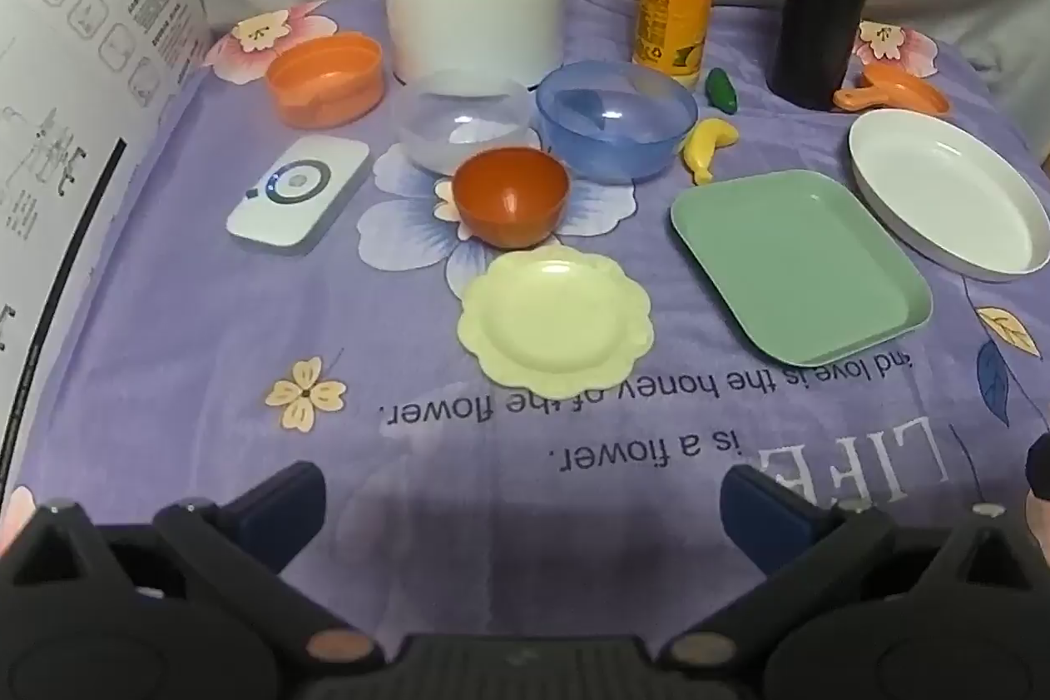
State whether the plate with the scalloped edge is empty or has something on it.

Empty

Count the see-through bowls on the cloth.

There are two see-through bowls.

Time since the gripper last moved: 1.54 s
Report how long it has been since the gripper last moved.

1.54 s

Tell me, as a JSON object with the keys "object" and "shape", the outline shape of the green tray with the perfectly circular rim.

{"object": "green tray", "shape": "square with rounded corners, not circular"}

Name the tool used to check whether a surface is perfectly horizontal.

A spirit level

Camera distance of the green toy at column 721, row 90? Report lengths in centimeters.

43.0 centimeters

